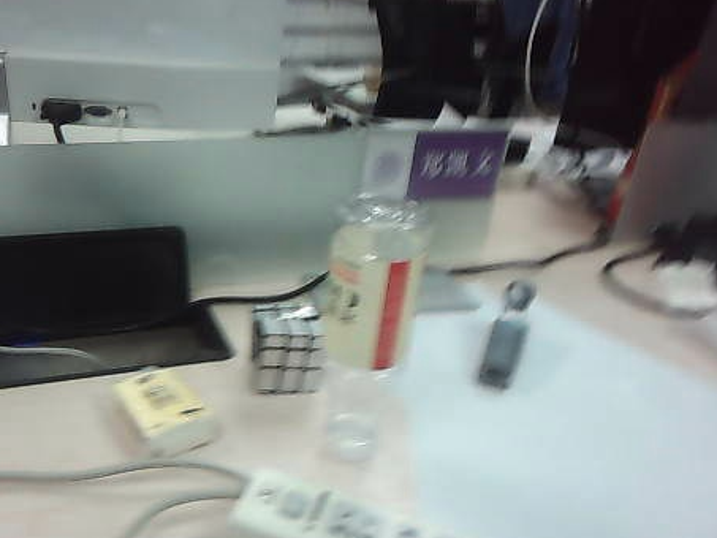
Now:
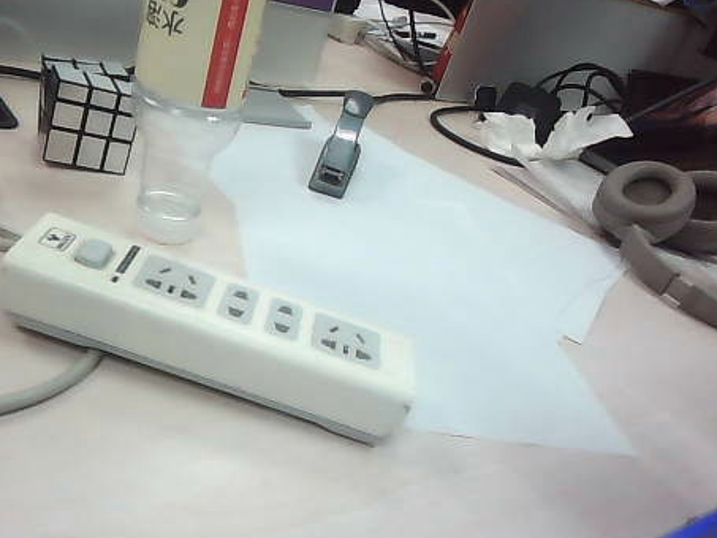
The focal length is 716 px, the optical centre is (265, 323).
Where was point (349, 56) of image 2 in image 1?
[519, 207]
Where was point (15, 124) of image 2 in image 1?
[233, 353]
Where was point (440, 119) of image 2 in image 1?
[614, 271]
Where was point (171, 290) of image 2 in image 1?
[352, 535]
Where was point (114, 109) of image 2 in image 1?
[309, 348]
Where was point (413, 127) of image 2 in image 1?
[585, 287]
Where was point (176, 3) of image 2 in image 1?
[350, 305]
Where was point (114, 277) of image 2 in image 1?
[310, 526]
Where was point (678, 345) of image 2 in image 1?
out of view
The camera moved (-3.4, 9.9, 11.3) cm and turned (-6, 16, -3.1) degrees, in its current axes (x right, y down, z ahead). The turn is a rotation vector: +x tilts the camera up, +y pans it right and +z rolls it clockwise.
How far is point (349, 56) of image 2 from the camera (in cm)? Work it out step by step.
In image 1: (519, 207)
Lens distortion: small
Without the rotation = (519, 207) rotated by (6, -16, 3.1) degrees = (320, 145)
Shift in y = 145 - 56 = 89 px
Pixels from centre = 145 - 323 = -178 px
Depth = (focal length · move down - pixels from centre · move ahead) / shift = (716 · 9.9 - (-178) · 11.3) / 89 = (7088.4 - (-2011.4)) / 89 = 9099.8 / 89 = 102.2 cm
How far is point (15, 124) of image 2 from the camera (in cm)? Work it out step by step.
In image 1: (233, 353)
Lens distortion: small
Without the rotation = (233, 353) rotated by (6, -16, 3.1) degrees = (25, 270)
Shift in y = 270 - 124 = 146 px
Pixels from centre = 270 - 323 = -53 px
Depth = (focal length · move down - pixels from centre · move ahead) / shift = (716 · 9.9 - (-53) · 11.3) / 146 = (7088.4 - (-598.9)) / 146 = 7687.3 / 146 = 52.7 cm
